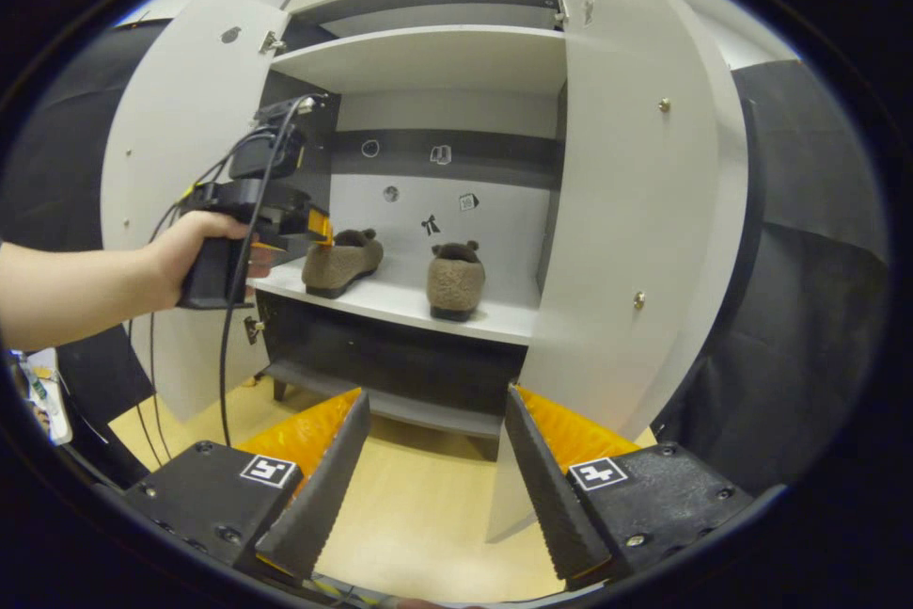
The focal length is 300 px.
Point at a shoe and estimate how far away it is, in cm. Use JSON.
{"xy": [455, 271], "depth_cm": 37.5}
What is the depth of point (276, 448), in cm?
8.2
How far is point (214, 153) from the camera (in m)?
0.32
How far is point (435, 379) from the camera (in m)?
0.54
